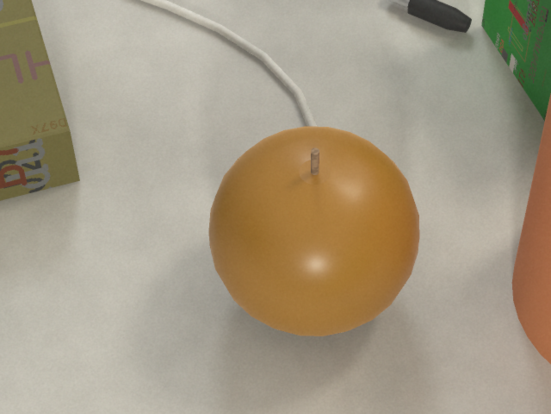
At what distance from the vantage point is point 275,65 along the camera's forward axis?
54.8 cm

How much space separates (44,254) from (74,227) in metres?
0.015

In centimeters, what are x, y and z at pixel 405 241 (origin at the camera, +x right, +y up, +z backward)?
(4.0, -1.1, -45.0)

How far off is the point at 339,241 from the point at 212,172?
0.324ft

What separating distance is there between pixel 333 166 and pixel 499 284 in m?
0.084

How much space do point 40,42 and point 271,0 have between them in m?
0.100

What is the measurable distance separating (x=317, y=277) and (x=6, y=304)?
0.116 metres

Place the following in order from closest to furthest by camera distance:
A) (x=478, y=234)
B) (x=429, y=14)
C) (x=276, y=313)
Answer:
1. (x=276, y=313)
2. (x=478, y=234)
3. (x=429, y=14)

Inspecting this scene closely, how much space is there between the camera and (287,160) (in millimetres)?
448

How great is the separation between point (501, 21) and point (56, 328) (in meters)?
0.199

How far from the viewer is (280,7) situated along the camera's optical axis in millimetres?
570

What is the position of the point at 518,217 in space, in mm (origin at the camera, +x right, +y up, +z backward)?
(85, -4, -509)

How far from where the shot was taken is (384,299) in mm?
454

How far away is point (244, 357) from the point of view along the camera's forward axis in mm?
478

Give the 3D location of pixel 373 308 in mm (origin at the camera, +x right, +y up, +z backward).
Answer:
(30, -31, -453)

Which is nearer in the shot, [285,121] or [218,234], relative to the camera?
[218,234]

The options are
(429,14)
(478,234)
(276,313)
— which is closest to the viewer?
(276,313)

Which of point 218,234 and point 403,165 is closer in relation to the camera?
point 218,234

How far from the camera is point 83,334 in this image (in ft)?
1.587

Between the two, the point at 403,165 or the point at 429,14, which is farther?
the point at 429,14

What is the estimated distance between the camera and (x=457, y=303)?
48.9cm

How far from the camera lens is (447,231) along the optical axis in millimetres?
506

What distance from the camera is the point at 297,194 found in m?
0.440
